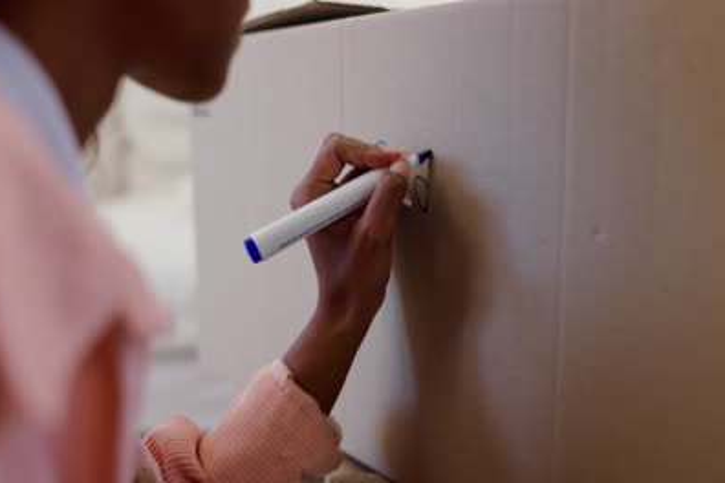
the blue marker distance from viewpoint: 70 centimeters
camera range to the point at (636, 88): 60 centimeters
the point at (711, 68) observed depth: 57 centimeters
farthest of the point at (625, 289) and the point at (277, 397): The point at (277, 397)
est. distance the blue marker at pixel (324, 211) to the point at (636, 88): 19 centimeters
